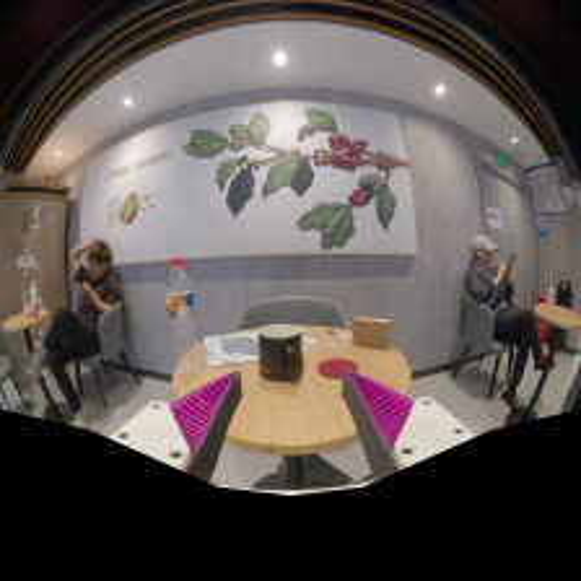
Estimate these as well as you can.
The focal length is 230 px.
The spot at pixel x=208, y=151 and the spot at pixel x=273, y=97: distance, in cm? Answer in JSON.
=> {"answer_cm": 69.6}
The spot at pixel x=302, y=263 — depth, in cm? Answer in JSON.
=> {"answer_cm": 151.3}
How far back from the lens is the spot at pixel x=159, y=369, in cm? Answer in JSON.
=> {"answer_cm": 166.1}
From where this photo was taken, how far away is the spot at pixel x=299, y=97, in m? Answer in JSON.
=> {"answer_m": 1.300}
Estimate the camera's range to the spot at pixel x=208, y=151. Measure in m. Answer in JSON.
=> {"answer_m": 1.353}
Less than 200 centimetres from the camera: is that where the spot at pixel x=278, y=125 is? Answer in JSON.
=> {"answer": true}
